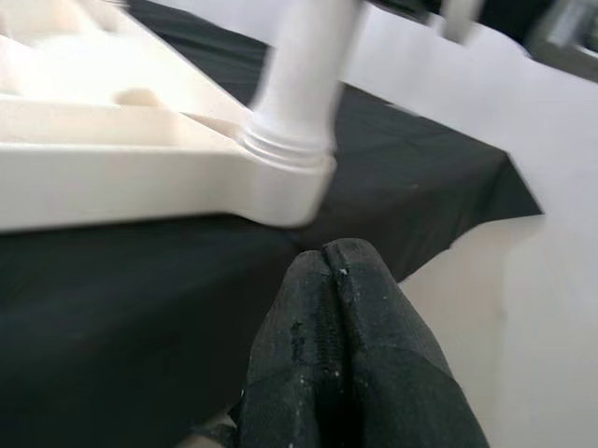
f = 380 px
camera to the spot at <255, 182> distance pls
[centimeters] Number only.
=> 20.7
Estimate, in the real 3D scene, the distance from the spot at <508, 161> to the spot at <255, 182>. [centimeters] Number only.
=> 49.1
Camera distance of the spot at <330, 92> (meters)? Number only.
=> 0.199
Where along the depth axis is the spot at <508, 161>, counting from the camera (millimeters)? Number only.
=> 563
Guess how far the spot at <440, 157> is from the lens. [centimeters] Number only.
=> 46.0
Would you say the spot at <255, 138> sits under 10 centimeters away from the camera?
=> no
